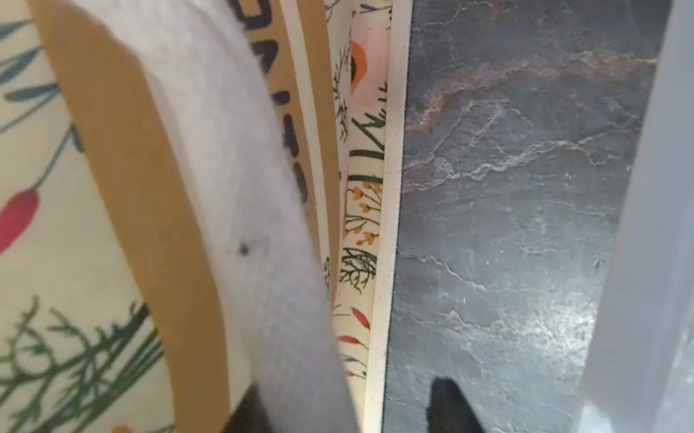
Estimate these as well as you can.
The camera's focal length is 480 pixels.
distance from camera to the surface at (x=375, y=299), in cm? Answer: Maybe 27.9 cm.
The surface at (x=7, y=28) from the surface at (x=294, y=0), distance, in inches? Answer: About 3.8 in, straight-line.
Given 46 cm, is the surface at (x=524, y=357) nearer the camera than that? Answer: Yes
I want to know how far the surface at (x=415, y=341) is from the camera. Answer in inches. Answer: The depth is 10.6 in.
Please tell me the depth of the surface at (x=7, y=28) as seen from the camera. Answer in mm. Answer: The depth is 85 mm.
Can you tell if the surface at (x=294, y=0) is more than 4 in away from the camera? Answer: Yes
